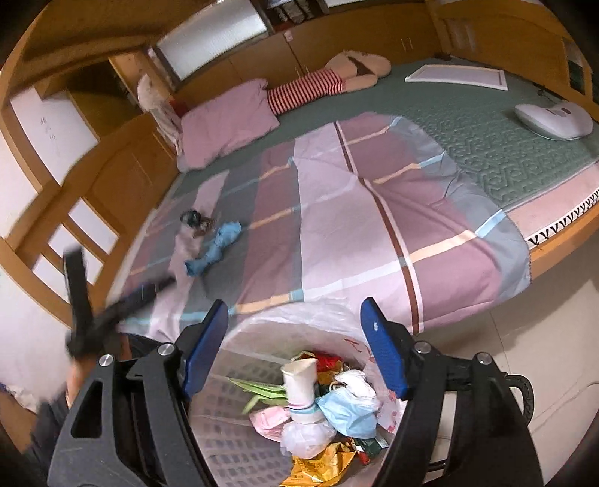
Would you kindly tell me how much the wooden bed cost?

Sorry, the photo can't show its price.

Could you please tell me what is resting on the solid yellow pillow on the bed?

There's no yellow pillow; the pillow is pink.

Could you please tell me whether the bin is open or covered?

It's open.

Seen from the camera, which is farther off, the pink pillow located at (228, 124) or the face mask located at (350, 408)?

The pink pillow is the more distant one.

